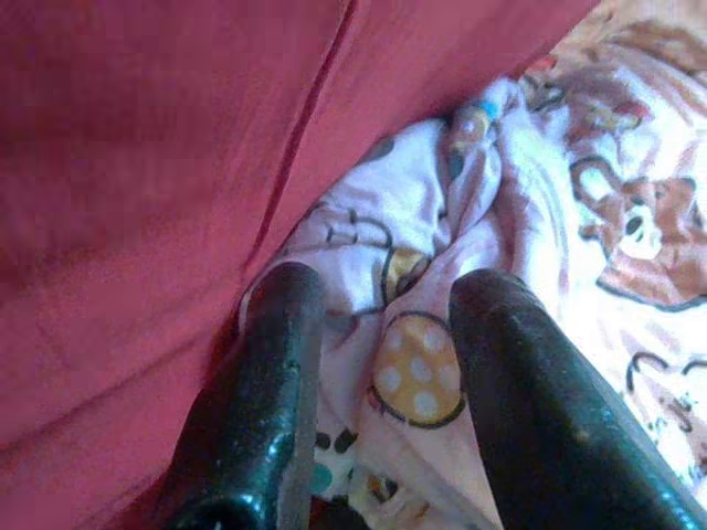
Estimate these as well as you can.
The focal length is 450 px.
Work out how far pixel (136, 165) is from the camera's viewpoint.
around 8.3cm
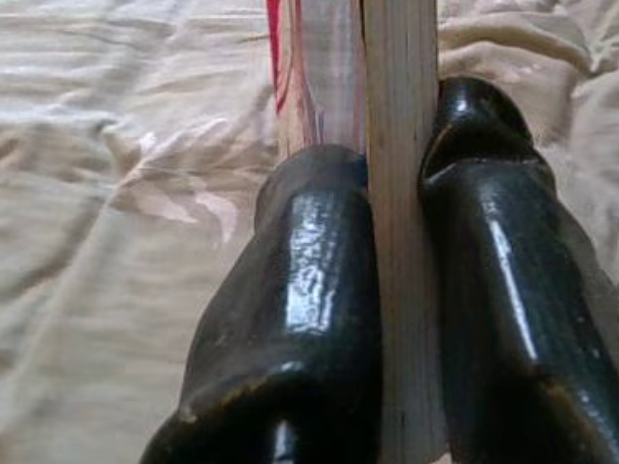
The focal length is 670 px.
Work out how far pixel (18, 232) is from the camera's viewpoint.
around 38.5cm
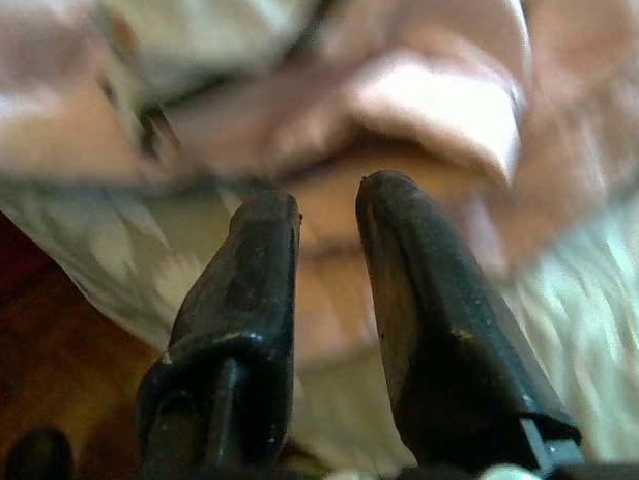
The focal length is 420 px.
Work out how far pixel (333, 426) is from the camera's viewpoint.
around 21.4cm
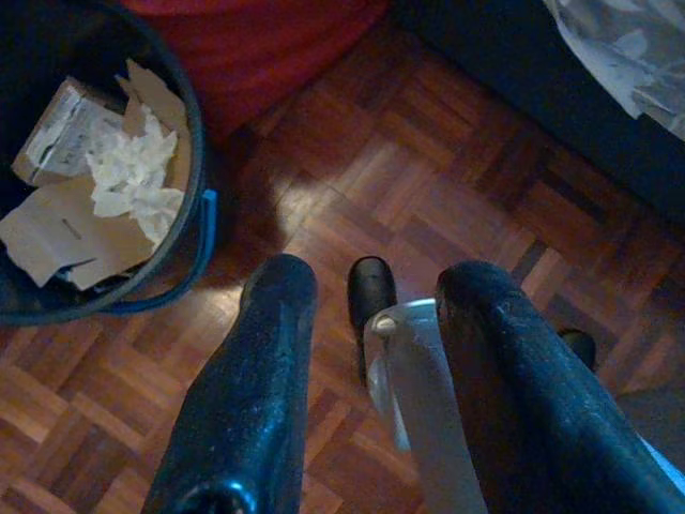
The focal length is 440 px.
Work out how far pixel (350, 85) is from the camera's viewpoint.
around 64.9cm
